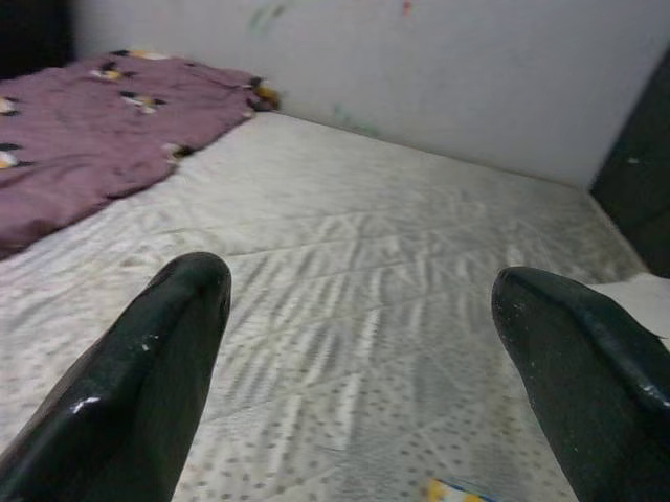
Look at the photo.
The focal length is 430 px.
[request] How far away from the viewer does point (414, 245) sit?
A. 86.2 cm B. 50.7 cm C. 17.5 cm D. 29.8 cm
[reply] A. 86.2 cm
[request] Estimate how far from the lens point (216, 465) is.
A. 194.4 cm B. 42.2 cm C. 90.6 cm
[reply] B. 42.2 cm
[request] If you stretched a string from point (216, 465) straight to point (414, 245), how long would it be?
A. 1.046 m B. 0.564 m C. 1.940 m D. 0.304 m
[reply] B. 0.564 m
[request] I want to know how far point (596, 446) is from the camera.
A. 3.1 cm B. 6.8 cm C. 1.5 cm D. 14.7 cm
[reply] B. 6.8 cm
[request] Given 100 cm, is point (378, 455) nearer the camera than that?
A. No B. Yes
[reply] B. Yes
